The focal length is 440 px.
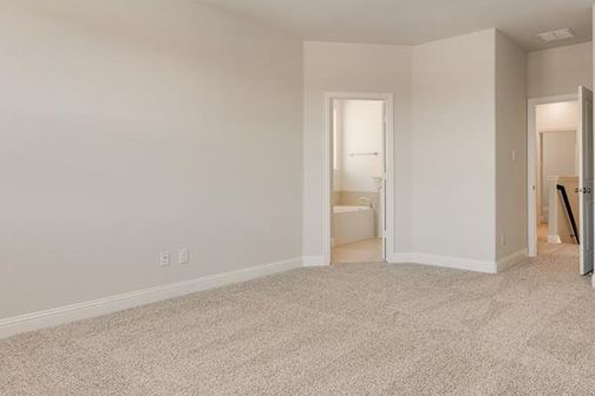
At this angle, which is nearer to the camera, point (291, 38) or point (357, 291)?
point (357, 291)

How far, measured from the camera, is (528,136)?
509 centimetres

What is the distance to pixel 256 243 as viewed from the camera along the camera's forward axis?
4.62 m

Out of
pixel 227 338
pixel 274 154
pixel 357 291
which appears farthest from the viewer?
pixel 274 154

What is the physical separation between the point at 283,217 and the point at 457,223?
75.4 inches

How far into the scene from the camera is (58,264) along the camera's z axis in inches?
134

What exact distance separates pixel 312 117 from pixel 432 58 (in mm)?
1565

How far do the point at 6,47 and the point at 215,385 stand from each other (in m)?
2.52

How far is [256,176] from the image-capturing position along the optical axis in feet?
15.1

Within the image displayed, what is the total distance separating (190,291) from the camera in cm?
411

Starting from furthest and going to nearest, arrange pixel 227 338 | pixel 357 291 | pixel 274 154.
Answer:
1. pixel 274 154
2. pixel 357 291
3. pixel 227 338

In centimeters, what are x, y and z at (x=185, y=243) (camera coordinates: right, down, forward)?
(-93, 38, 409)

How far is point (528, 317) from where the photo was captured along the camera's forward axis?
9.74 ft

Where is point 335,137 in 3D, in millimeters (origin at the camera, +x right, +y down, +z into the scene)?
(789, -1181, 8339)

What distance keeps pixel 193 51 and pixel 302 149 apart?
5.12ft

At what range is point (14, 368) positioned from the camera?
2710 millimetres

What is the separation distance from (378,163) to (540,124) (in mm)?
3194

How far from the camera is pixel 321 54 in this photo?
196 inches

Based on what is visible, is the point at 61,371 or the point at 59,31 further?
the point at 59,31

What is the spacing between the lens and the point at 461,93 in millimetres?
4605

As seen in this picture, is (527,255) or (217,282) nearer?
(217,282)

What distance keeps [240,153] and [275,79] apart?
3.06 ft

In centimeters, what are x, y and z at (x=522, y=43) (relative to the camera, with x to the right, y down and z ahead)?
(266, -184, 472)
